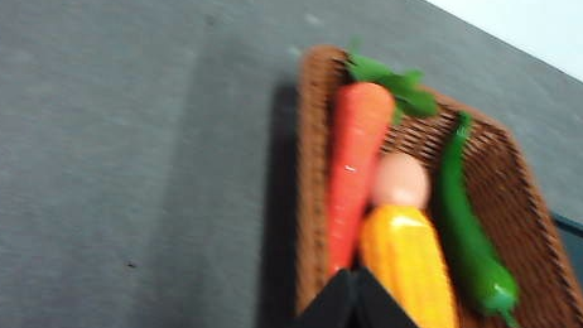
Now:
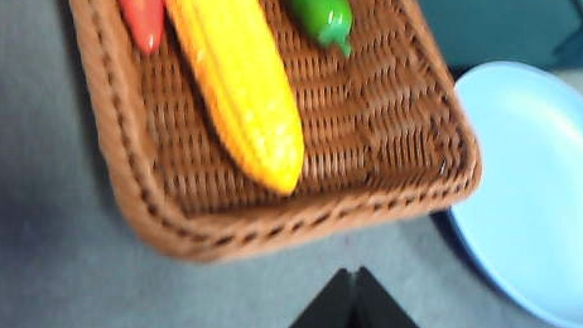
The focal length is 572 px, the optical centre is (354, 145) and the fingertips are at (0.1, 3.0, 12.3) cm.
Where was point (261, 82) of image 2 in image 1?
[437, 325]
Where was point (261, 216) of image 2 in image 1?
out of view
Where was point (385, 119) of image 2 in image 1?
out of view
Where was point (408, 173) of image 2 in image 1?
out of view
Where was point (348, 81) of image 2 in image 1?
out of view
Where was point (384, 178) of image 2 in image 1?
out of view
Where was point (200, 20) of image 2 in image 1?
[391, 258]
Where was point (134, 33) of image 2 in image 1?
[328, 257]
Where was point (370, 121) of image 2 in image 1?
out of view
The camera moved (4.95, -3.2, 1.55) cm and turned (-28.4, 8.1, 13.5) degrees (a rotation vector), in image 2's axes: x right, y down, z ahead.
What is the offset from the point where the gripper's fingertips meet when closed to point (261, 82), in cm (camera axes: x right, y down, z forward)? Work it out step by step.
In image 1: (437, 325)
Lens distortion: small
Without the rotation = (437, 325) rotated by (28.4, -8.1, -13.5) degrees = (359, 22)
Disparity in x = 359 - 261 = 98 px
Pixels from centre = 359 - 354 = 5 px
Depth = (focal length * move right - pixels from centre * move ahead) / disparity = (572 * 4.95 - 5 * 1.55) / 98 = (2831.4 - 7.75) / 98 = 2823.65 / 98 = 28.8 cm
Right of the camera = (x - centre x) * depth / focal length = (261 - 354) * 28.8 / 572 = -4.7 cm
Down from the camera = (y - centre y) * depth / focal length = (82 - 145) * 28.8 / 572 = -3.2 cm
From the fingertips = (right, down, depth) - fingertips = (-4.7, -3.2, 28.8) - (0.1, 3.0, 12.3) = (-4.8, -6.2, 16.5) cm
Between the fingers? no
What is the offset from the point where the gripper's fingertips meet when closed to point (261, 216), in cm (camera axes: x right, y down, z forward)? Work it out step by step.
In image 1: out of view, so can't triangulate
Depth by eye ≈ 25.1 cm
Right of the camera = (x - centre x) * depth / focal length = (261 - 354) * 25.1 / 572 = -4.1 cm
Down from the camera = (y - centre y) * depth / focal length = (216 - 145) * 25.1 / 572 = 3.1 cm
From the fingertips = (right, down, depth) - fingertips = (-4.1, 3.1, 25.1) - (0.1, 3.0, 12.3) = (-4.2, 0.1, 12.8) cm
Between the fingers? no
